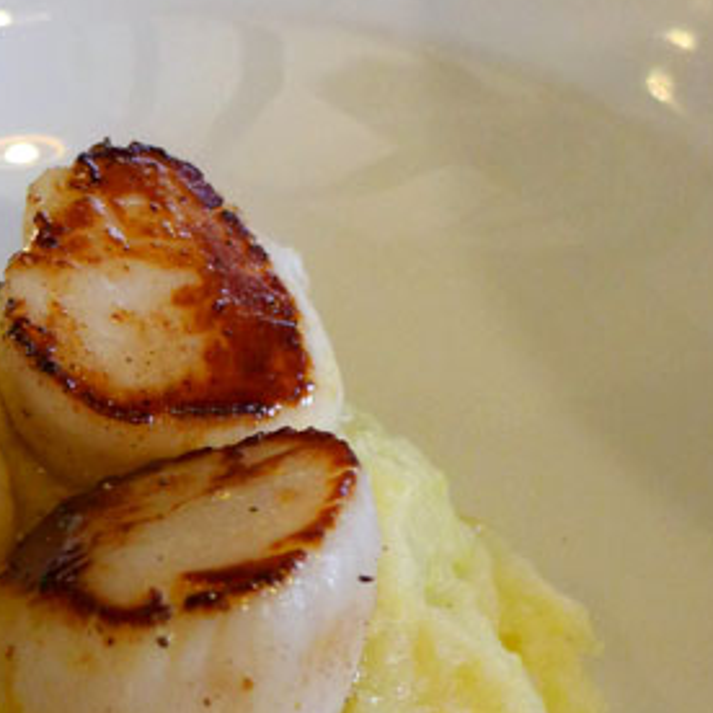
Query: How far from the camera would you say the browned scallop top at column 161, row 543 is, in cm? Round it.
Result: That's 27 cm.
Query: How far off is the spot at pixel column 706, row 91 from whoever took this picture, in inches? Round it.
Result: It's 14 in away.
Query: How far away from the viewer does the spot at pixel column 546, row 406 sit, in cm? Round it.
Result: The spot at pixel column 546, row 406 sits about 34 cm away.
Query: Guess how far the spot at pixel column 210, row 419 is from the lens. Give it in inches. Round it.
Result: Approximately 11 in.
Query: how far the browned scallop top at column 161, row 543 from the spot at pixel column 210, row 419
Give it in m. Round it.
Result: The distance is about 0.02 m.
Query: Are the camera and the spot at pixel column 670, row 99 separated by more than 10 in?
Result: yes
